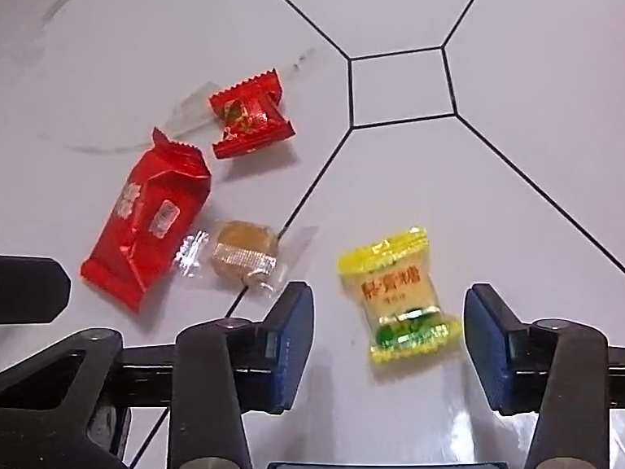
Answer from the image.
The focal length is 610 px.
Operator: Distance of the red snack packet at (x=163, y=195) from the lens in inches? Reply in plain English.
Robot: Along the camera's viewing axis, the red snack packet at (x=163, y=195) is 8.4 inches out.
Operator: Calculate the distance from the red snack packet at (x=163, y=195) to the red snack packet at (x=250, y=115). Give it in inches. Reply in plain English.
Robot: The straight-line distance between the red snack packet at (x=163, y=195) and the red snack packet at (x=250, y=115) is 2.1 inches.
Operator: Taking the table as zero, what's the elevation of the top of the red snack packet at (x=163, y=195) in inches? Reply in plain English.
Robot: Measured up from the table, the highest point of the red snack packet at (x=163, y=195) is at 1.3 inches.
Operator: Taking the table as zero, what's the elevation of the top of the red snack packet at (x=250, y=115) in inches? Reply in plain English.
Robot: The top of the red snack packet at (x=250, y=115) is 0.8 inches above the table.
